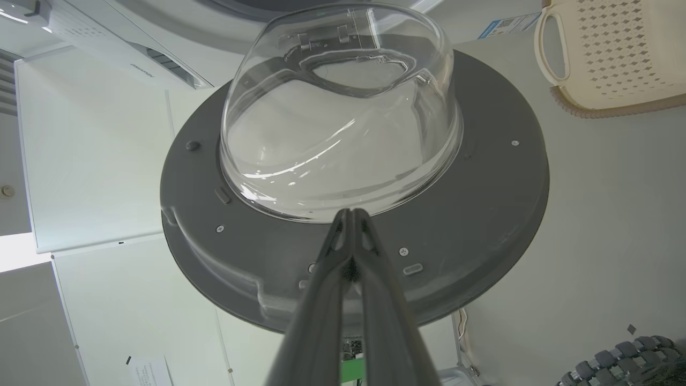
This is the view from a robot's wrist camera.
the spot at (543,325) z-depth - 59.5 cm
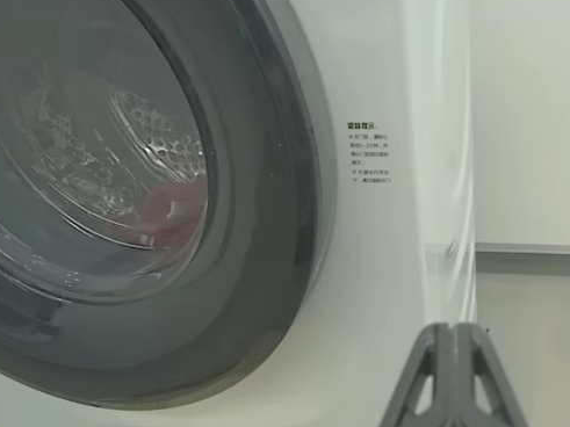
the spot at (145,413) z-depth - 55.9 cm
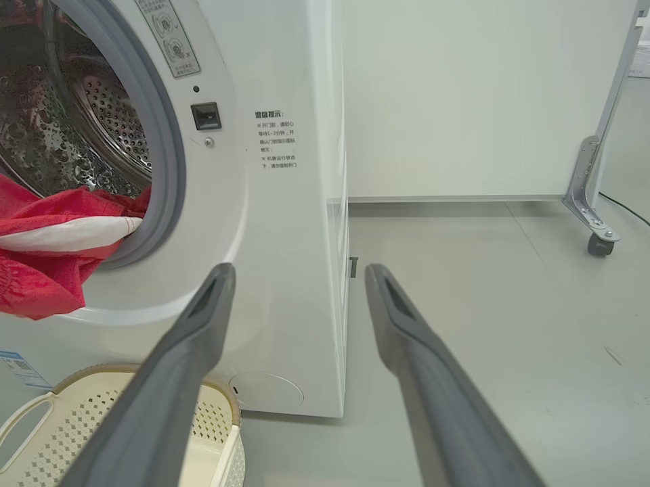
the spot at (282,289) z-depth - 32.5 cm
